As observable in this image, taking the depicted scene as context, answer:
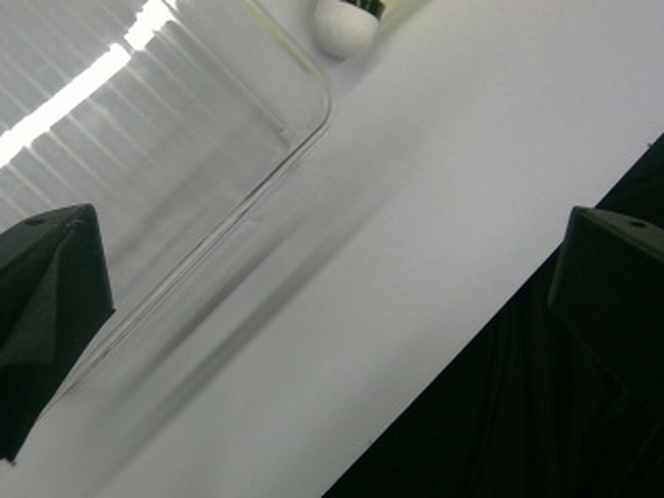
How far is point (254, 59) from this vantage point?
7.51 inches

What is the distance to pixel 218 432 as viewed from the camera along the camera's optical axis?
7.88 inches

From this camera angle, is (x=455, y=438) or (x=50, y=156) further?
(x=455, y=438)

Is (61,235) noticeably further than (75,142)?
No

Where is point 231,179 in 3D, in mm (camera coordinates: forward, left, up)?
(193, 44, 30)

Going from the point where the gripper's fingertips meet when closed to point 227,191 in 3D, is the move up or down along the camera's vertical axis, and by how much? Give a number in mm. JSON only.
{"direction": "up", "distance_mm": 20}

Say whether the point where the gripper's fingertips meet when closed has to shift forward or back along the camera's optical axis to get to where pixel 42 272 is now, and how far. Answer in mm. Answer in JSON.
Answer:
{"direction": "back", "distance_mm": 42}

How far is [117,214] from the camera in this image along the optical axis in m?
0.185

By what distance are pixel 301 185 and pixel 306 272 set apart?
3.9 centimetres

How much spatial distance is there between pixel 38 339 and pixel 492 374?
0.745 ft

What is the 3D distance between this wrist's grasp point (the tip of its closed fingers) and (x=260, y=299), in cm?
10.1

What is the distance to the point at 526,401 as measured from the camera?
10.00 inches

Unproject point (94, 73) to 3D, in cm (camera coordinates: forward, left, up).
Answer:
(17.9, 9.8, 7.2)

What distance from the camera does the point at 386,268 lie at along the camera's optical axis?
0.687 feet

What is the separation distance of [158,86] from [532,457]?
11.04 inches

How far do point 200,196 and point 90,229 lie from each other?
0.115m

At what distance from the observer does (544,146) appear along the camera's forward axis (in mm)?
220

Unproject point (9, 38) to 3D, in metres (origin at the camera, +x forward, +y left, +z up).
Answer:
(0.172, 0.129, 0.084)

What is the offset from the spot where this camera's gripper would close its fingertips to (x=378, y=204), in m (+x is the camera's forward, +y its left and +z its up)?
(0.099, -0.021, 0.016)

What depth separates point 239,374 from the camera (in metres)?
0.200

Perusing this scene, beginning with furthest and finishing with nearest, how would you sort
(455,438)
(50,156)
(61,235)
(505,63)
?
(455,438) > (505,63) > (50,156) > (61,235)

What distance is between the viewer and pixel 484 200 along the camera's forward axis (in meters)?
0.216

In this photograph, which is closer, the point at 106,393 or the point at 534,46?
the point at 106,393

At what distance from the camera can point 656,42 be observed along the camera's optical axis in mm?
227

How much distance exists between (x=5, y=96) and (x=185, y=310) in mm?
113

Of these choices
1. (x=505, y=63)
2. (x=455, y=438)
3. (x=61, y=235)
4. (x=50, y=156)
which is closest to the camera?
(x=61, y=235)

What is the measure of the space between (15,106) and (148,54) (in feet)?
0.187
